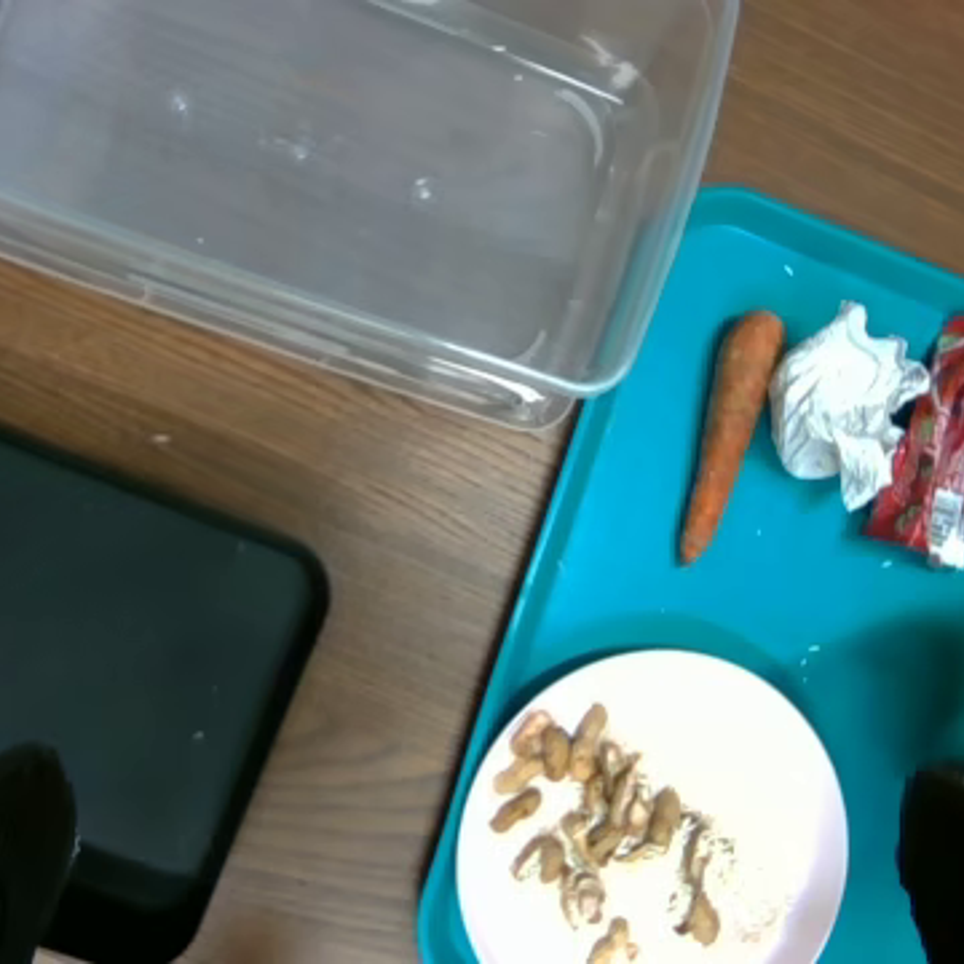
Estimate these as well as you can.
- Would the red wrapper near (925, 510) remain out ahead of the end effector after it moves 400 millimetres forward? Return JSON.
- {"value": false}
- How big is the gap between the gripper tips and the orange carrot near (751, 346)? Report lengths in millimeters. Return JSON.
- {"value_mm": 352}
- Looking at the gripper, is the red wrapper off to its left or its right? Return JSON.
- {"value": "right"}
